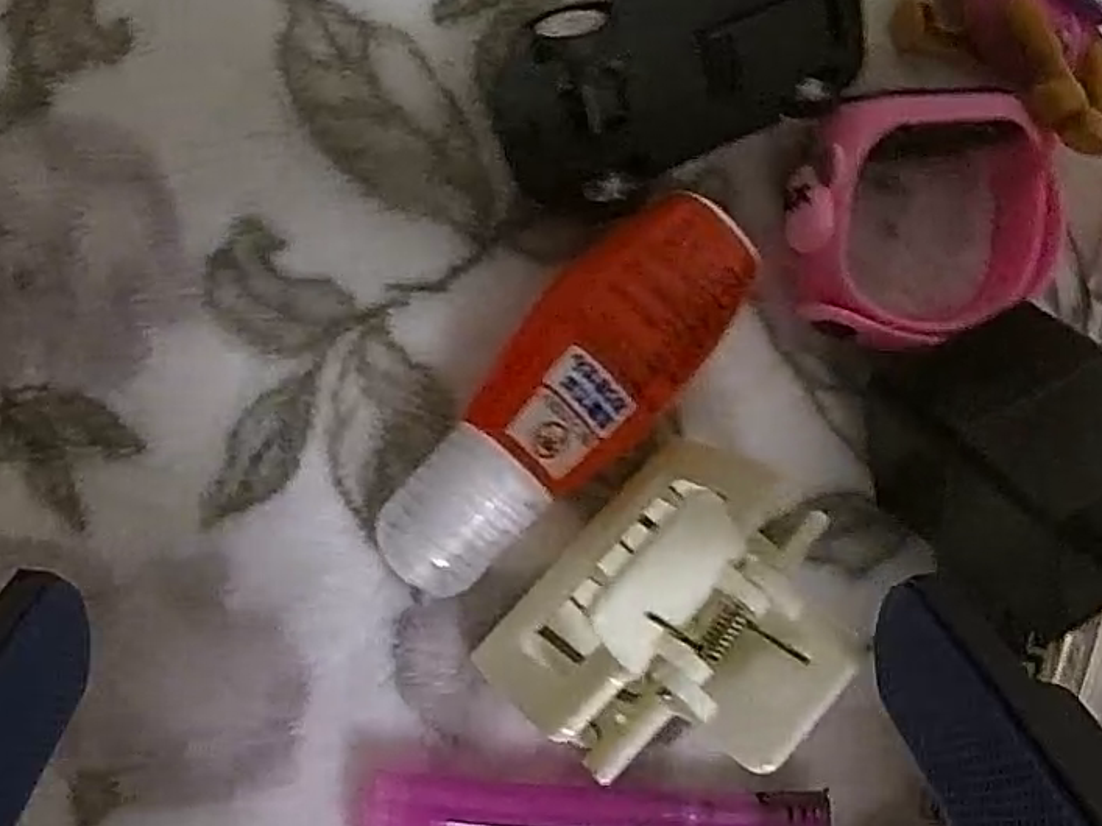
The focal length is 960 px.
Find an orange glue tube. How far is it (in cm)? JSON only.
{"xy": [639, 312], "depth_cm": 14.9}
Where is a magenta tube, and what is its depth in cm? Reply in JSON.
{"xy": [423, 825], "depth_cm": 13.7}
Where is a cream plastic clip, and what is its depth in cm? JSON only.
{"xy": [666, 614], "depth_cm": 11.4}
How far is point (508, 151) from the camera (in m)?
0.15
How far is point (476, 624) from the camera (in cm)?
15.5
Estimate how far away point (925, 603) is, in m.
0.10
